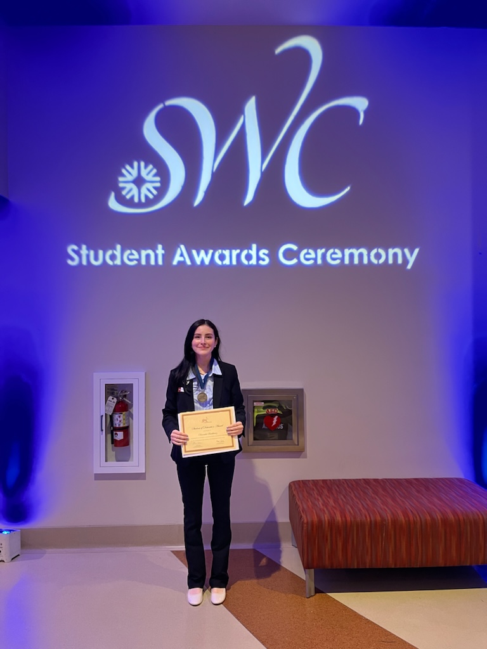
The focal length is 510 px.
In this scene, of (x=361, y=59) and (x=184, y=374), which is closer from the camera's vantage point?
(x=184, y=374)

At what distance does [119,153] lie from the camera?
407cm

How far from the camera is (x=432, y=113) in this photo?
13.5 ft

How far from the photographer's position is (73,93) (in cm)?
405

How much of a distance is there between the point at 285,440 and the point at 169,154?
7.99 feet

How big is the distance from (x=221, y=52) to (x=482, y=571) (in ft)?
14.2

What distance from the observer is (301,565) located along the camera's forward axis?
3.66m

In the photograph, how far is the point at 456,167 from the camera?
4113 millimetres

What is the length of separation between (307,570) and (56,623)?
4.90 feet

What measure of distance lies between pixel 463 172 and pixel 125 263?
2.79 m

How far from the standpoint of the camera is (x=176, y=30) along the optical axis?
4.05 metres

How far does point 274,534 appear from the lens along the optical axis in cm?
401

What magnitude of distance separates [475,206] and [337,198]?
1.12 m

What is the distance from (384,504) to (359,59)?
11.0ft

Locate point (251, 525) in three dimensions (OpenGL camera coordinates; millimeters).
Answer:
(62, -1568, -4008)

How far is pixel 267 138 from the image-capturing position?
161 inches

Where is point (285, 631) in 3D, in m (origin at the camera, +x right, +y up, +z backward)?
(0.23, -1.69, -2.82)

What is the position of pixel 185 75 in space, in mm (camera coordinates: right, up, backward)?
(-459, 1971, -4062)

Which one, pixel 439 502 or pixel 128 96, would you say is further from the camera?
pixel 128 96

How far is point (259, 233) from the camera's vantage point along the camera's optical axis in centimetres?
407

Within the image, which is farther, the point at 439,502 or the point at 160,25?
the point at 160,25
